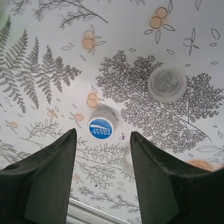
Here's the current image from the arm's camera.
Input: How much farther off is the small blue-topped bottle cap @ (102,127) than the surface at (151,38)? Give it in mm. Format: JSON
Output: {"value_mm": 32}
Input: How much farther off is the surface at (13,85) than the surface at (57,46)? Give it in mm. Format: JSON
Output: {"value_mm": 27}
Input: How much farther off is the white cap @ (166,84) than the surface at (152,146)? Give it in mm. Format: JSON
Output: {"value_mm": 66}
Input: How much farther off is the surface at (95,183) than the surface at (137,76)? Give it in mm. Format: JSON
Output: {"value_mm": 74}
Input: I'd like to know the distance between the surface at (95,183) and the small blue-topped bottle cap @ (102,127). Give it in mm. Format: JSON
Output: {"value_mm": 102}
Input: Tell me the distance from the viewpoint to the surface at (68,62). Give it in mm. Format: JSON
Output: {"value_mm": 178}
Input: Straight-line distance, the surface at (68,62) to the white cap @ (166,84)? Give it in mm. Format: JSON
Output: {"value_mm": 97}
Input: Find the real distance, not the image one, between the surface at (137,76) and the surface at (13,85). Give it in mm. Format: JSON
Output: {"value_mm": 136}
